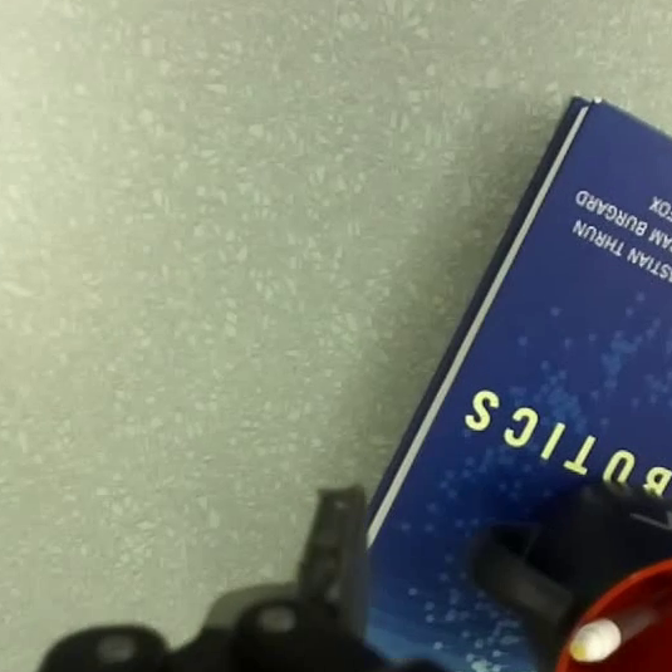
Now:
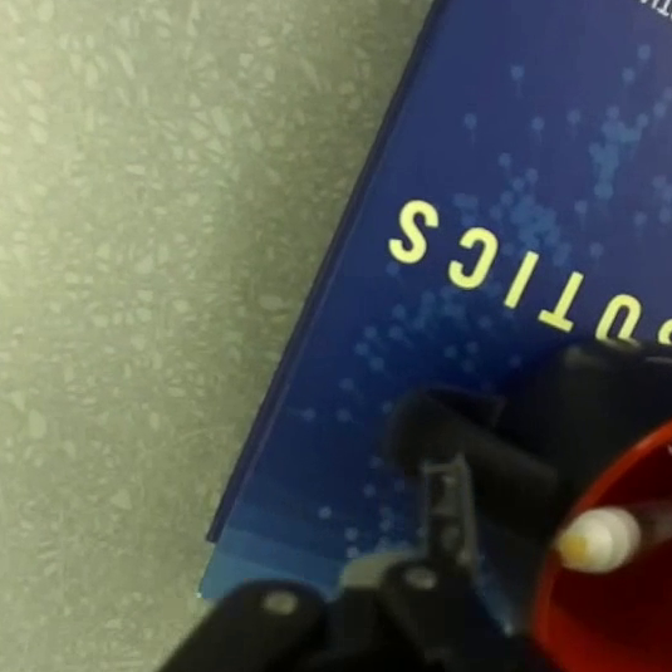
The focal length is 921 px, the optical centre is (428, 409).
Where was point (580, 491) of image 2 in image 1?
[585, 608]
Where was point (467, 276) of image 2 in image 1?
[517, 439]
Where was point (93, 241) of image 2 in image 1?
[261, 399]
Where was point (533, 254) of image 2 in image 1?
[561, 424]
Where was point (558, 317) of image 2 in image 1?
[577, 465]
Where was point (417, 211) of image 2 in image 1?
[485, 397]
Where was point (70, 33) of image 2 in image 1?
[257, 267]
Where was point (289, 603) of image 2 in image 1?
on the gripper
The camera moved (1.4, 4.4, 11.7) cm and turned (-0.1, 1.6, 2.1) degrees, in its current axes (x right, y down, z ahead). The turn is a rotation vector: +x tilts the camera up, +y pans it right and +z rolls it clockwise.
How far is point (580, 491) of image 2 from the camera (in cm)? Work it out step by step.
Match in image 1: (585, 608)
Lens distortion: small
With the camera's turn undone = (585, 608) rotated by (0.1, -1.6, -2.1) degrees = (566, 600)
Shift in y = 600 - 491 = 109 px
Pixels from centre = 600 - 409 = 191 px
Depth = (focal length * move down - pixels from centre * move ahead) / shift = (921 * 4.4 - 191 * 11.7) / 109 = (4052.4 - 2234.7) / 109 = 1817.7 / 109 = 16.7 cm
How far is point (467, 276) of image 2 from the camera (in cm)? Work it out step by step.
Match in image 1: (517, 439)
Lens distortion: small
With the camera's turn undone = (517, 439) rotated by (0.1, -1.6, -2.1) degrees = (492, 435)
Shift in y = 435 - 276 = 159 px
Pixels from centre = 435 - 409 = 26 px
Depth = (focal length * move down - pixels from centre * move ahead) / shift = (921 * 4.4 - 26 * 11.7) / 159 = (4052.4 - 304.2) / 159 = 3748.2 / 159 = 23.6 cm
